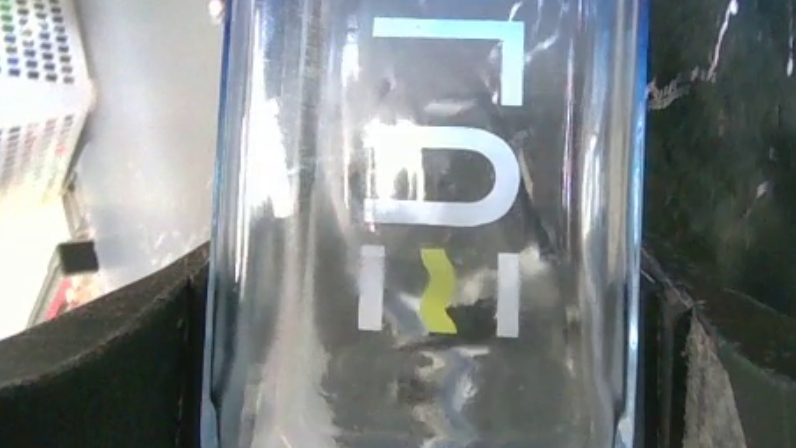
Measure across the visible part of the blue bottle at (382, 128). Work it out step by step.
True size ≈ 5.7 cm
Edges: (221, 123), (639, 136)
Size in the image = √((639 − 221)² + (136 − 123)²) = 418 px
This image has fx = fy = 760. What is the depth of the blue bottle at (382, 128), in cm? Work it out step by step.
Depth = focal length × true size ÷ size in the image = 760 × 5.7 ÷ 418 = 10.4 cm
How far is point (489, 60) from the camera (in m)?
0.10
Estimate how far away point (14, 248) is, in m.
0.74
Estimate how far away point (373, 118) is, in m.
0.10
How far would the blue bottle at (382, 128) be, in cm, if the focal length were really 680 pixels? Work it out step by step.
Depth = focal length × true size ÷ size in the image = 680 × 5.7 ÷ 418 = 9.3 cm
